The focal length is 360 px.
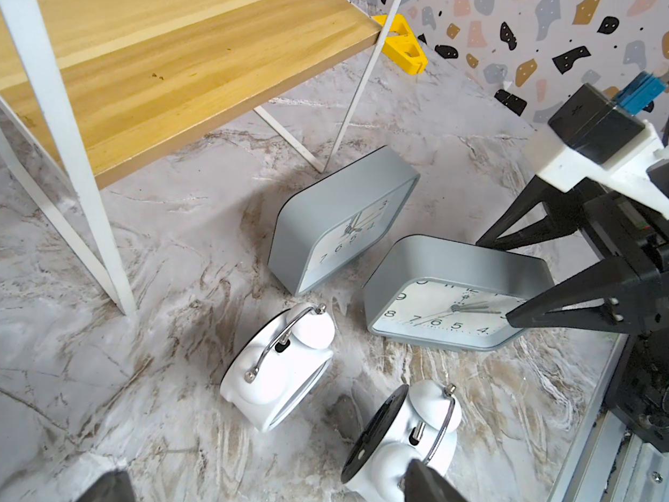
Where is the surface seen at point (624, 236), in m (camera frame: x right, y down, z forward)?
(0.184, -0.007, 0.274)

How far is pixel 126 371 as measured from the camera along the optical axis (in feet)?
0.89

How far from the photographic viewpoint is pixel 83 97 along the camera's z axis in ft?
0.64

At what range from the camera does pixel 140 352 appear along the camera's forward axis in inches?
11.14

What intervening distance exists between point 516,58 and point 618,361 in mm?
475

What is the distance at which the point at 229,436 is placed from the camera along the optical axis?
277 millimetres

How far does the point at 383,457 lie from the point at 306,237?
15.5 centimetres

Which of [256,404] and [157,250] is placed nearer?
[256,404]

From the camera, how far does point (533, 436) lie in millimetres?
381

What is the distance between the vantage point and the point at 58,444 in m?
0.23

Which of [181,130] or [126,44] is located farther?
[126,44]

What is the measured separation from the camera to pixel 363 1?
704mm

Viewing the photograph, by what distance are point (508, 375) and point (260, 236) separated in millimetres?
295

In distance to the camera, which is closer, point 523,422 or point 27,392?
point 27,392

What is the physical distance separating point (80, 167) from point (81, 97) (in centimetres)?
6.3

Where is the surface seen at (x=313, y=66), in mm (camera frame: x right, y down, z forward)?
(-19, -129, 285)

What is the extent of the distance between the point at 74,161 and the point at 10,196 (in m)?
0.25

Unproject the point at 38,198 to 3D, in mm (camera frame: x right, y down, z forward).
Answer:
(-293, -50, 315)

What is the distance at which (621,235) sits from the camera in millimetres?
275

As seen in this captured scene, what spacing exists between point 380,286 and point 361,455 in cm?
13.7

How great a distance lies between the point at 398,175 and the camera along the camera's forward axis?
35.1 centimetres

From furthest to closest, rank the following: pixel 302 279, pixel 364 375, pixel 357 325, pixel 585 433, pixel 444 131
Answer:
pixel 444 131
pixel 585 433
pixel 357 325
pixel 364 375
pixel 302 279

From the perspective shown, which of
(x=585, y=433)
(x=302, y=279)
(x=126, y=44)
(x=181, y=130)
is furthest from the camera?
(x=585, y=433)
